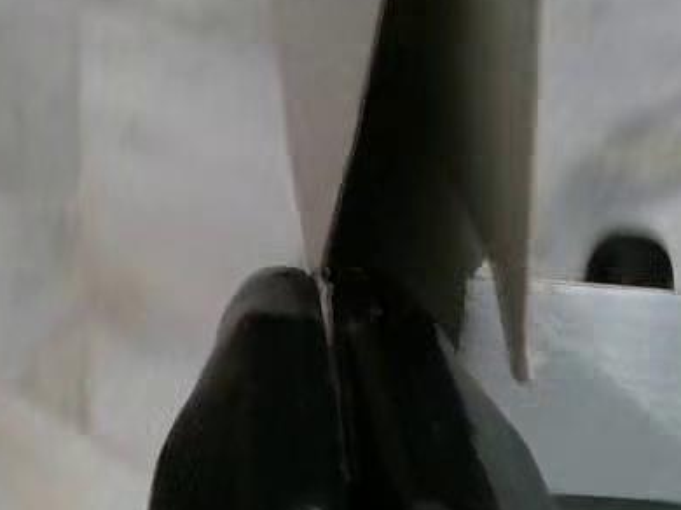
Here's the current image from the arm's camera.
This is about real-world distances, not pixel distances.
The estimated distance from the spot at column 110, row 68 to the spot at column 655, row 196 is 48 centimeters.
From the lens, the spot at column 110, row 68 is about 63 centimeters away.
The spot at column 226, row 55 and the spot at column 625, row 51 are 34 centimeters apart.
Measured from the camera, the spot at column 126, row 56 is 63 centimeters away.
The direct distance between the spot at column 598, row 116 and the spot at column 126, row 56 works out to 41 centimeters.
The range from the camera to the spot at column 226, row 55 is 62 centimeters.
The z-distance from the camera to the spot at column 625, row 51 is 61 centimeters.
